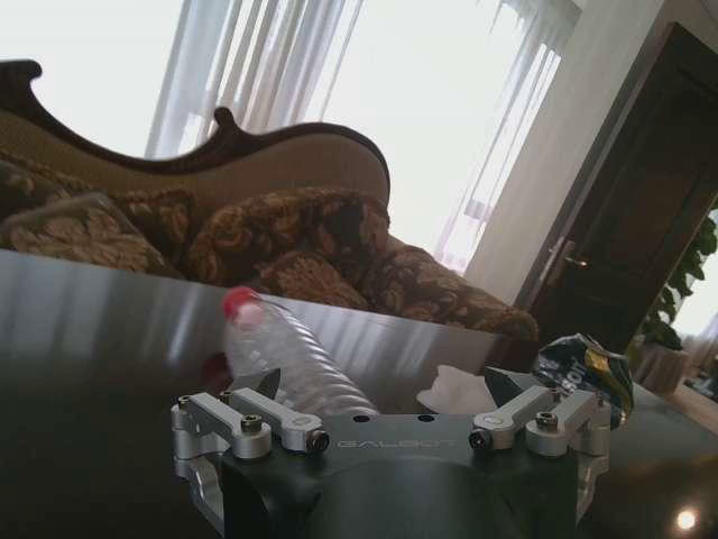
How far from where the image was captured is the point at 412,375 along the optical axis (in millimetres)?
464

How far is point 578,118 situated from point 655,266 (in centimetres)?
90.1

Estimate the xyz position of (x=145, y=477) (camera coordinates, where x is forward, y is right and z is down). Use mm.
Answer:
(226, -111, 105)

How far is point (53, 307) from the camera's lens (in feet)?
1.12

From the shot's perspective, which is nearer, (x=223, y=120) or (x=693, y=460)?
(x=693, y=460)

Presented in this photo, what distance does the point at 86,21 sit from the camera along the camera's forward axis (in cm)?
171.1

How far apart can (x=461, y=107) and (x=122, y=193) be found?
2064 millimetres

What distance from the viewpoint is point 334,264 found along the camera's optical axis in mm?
1617

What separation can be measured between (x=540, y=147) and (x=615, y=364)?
84.87 inches

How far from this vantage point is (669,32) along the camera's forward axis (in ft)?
6.07

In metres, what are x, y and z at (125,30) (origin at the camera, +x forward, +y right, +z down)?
(1.777, -0.949, -0.974)

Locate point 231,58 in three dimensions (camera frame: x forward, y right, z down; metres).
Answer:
(2.007, -0.586, -0.971)

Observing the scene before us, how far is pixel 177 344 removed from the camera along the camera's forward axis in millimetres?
357

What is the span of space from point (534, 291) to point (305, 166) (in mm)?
1273

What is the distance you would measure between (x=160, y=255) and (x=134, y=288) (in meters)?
0.88

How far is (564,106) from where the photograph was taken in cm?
223.5

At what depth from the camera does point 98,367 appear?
294 millimetres

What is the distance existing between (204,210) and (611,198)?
181.3cm

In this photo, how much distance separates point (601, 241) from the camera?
2158 mm

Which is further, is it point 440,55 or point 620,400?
point 440,55

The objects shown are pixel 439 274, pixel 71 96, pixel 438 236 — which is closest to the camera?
pixel 439 274

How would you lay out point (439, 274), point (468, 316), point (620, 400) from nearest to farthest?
1. point (620, 400)
2. point (468, 316)
3. point (439, 274)

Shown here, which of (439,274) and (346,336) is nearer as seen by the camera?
(346,336)
